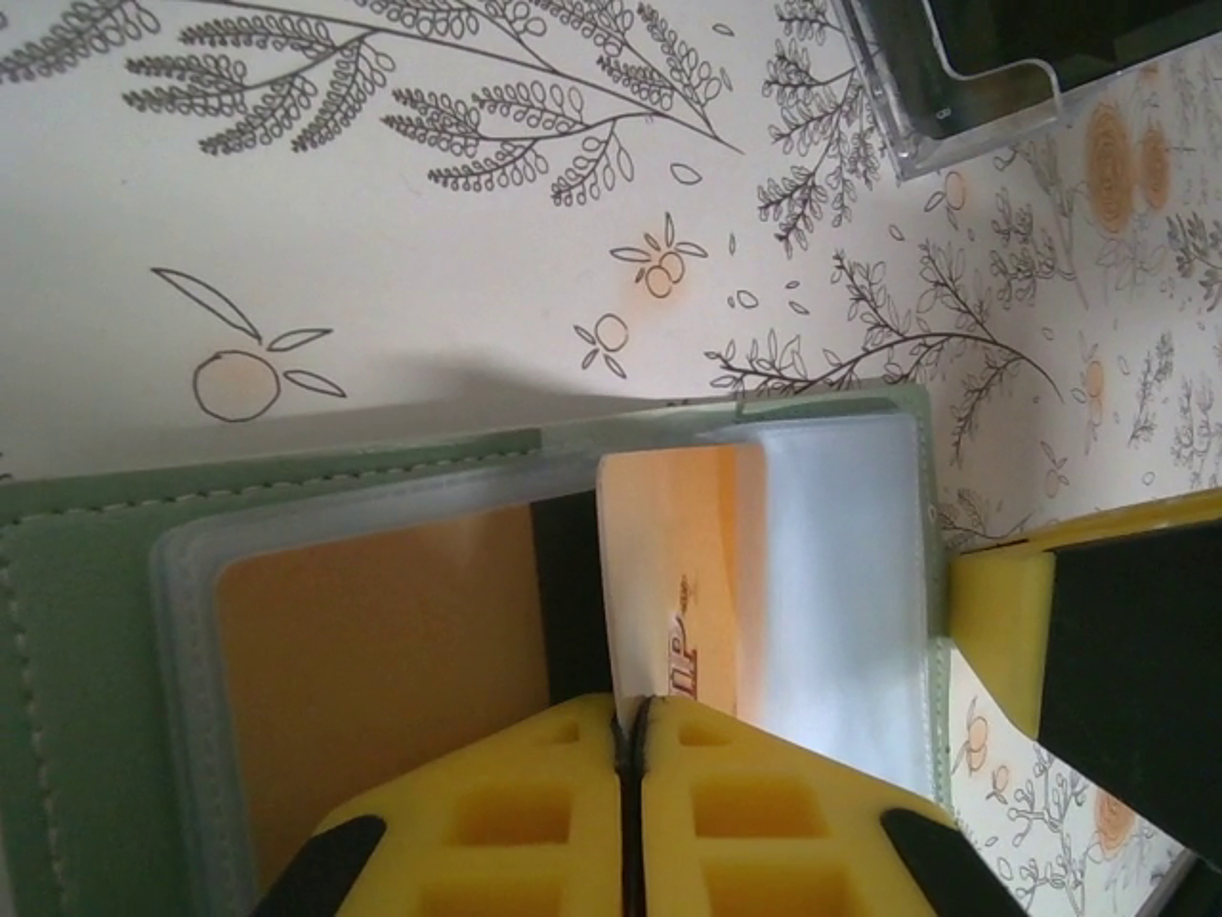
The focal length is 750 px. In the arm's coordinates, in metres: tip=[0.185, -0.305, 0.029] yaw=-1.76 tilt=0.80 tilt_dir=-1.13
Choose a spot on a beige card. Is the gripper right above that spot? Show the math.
Beige card: pixel (669, 501)
Where the gripper would land: (554, 697)
Error right in the image ≈ 0.010 m
Error up in the image ≈ 0.028 m
Image right, in the arm's axes = (cos(yaw), sin(yaw)) = (cos(-1.76), sin(-1.76)) = (-0.188, -0.982)
Image up, in the arm's axes = (-sin(yaw), cos(yaw)) = (0.982, -0.188)
Move = error right · image right + error up · image up = 0.010 · (-0.188, -0.982) + 0.028 · (0.982, -0.188) = (0.026, -0.015) m
Goal = tip + move = (0.185, -0.305) + (0.026, -0.015) = (0.211, -0.320) m
Distance to move = √(0.026² + (-0.015)²) = 0.030 m
Lined up (within 0.02 m)? 0.030 ≥ 0.02, so no
